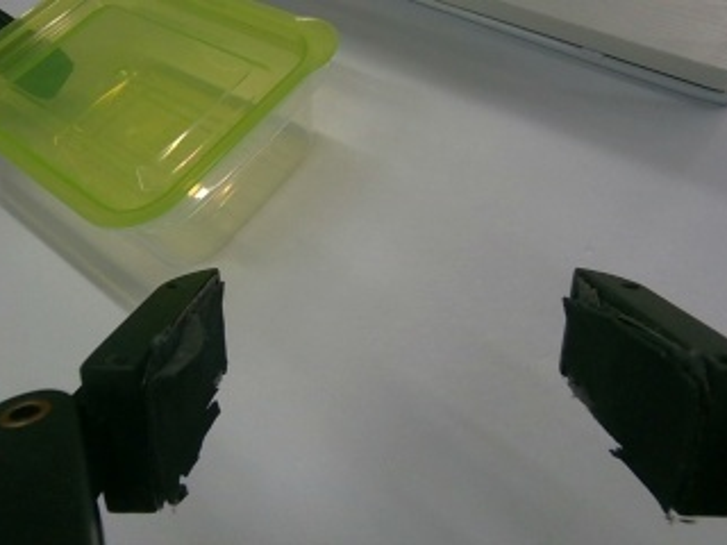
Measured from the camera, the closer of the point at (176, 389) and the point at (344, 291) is the point at (176, 389).
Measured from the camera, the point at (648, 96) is 0.21 m away.
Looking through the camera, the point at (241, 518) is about 0.15 m away.
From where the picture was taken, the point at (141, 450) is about 0.07 m away.
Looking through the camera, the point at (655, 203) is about 0.19 m away.
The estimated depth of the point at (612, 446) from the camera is 0.15 m.
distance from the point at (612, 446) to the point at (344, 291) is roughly 0.10 m
